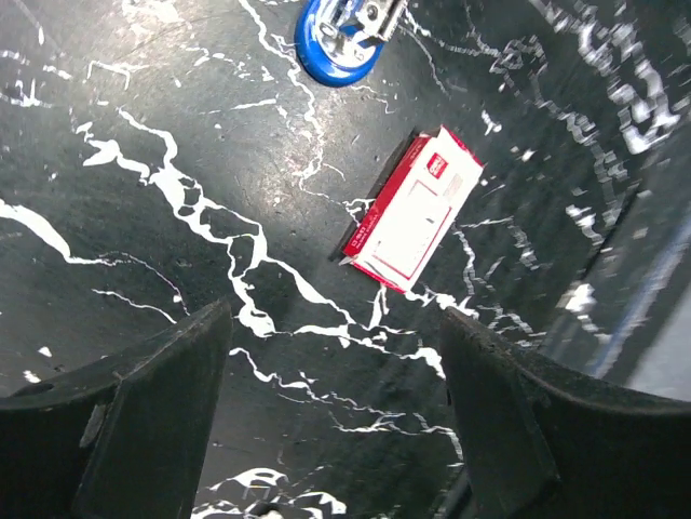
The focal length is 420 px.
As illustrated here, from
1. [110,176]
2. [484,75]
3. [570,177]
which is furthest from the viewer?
[570,177]

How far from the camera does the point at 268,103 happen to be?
0.587ft

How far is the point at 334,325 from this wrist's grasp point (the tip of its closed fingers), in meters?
0.071

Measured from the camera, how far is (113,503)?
0.249 ft

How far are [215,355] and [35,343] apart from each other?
88mm

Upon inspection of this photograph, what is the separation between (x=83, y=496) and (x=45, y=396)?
0.018m

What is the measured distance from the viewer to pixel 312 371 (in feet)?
0.724

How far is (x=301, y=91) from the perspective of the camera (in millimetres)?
183

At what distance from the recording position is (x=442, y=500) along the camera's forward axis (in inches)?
11.39

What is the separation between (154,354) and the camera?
0.314 feet

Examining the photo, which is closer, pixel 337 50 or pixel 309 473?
pixel 337 50

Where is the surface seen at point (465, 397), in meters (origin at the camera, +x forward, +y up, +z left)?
(0.115, -0.037, -0.035)

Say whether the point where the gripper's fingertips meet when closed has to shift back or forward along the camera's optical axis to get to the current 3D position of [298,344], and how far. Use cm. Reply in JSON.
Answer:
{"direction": "forward", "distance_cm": 6.4}

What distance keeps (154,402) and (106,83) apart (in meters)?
0.124

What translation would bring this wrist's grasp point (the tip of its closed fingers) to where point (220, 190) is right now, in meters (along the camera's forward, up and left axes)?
(0.031, 0.049, 0.048)

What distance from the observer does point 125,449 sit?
3.07 inches

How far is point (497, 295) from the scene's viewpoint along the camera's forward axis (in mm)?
262

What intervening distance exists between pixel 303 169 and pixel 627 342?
0.992 ft

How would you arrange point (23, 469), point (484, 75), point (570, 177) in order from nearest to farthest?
point (23, 469) → point (484, 75) → point (570, 177)

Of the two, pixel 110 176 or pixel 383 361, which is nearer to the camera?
pixel 110 176

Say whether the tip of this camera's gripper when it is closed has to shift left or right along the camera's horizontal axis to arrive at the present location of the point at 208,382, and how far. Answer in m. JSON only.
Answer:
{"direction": "left", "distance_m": 0.037}

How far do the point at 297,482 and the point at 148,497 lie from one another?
0.166 m

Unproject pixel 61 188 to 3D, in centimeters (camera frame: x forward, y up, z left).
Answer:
(15.6, 2.7, 10.3)

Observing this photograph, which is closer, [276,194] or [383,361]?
[276,194]

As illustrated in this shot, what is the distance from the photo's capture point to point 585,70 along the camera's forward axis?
24.6cm

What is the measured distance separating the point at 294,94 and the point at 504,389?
14.7 centimetres

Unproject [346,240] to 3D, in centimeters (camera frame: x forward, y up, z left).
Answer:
(21.0, 1.1, -0.4)
